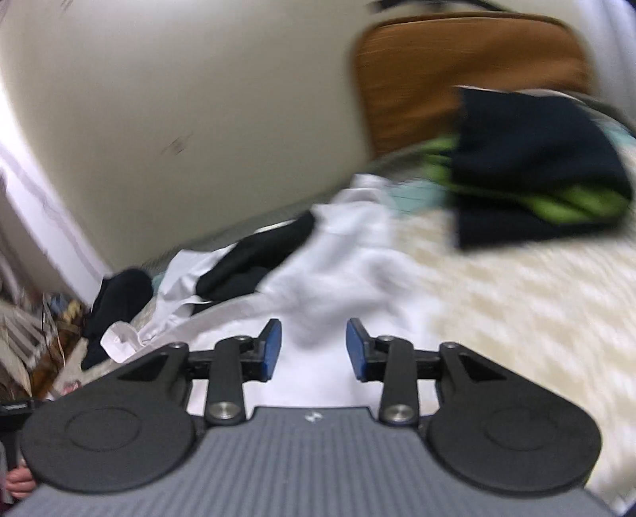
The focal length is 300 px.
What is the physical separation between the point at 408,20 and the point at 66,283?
1022 millimetres

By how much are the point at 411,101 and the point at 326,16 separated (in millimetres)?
173

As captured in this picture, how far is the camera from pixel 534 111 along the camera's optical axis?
16.8 cm

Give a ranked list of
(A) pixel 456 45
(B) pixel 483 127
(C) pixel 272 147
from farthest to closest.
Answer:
(C) pixel 272 147 > (A) pixel 456 45 > (B) pixel 483 127

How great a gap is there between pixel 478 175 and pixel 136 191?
619mm

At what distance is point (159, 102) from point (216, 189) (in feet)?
0.66

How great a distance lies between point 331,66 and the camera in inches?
13.59

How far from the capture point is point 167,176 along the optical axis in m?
0.49

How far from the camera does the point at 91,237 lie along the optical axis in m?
0.64

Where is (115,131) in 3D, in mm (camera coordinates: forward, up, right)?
(450, 281, -420)

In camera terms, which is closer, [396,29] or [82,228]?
[396,29]

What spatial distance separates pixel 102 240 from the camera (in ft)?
2.08

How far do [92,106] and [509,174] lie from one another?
72.2cm

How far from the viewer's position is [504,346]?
0.13 meters

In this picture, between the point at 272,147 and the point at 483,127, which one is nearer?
the point at 483,127

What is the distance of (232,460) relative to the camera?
0.04 metres

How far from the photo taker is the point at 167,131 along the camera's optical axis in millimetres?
442

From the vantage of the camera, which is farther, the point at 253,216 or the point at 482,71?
the point at 253,216

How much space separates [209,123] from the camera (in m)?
0.42

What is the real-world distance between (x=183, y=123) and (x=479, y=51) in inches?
18.70

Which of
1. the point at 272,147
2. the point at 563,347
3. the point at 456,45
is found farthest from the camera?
the point at 272,147

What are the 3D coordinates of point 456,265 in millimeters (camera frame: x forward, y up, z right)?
(194, 3, 95)

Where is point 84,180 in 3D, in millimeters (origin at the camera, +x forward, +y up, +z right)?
(535, 217, -587)
